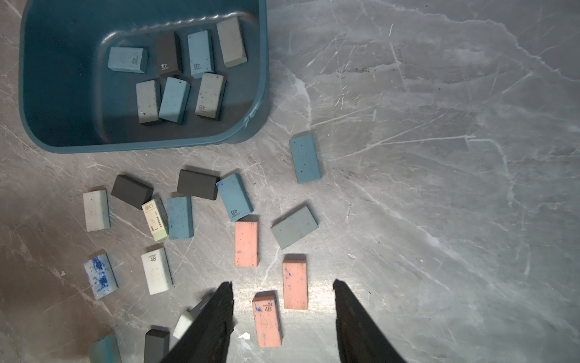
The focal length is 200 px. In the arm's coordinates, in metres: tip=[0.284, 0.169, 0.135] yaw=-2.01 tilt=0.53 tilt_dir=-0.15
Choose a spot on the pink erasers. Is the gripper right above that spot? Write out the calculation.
Pink erasers: pixel (246, 243)
Going straight down, the gripper lands at: (303, 236)
Error right in the image ≈ -0.060 m
Error up in the image ≈ -0.011 m
Image right, in the arm's axes = (cos(yaw), sin(yaw)) = (cos(-2.01), sin(-2.01)) = (-0.425, -0.905)
Image up, in the arm's axes = (-sin(yaw), cos(yaw)) = (0.905, -0.425)
Move = error right * image right + error up * image up = -0.060 * (-0.425, -0.905) + (-0.011) * (0.905, -0.425) = (0.016, 0.059) m
Target = tip + move = (0.284, 0.169) + (0.016, 0.059) = (0.300, 0.228) m
Distance to move = sqrt(0.016^2 + 0.059^2) = 0.061 m
Lined up (within 0.02 m)? 0.061 >= 0.02, so no
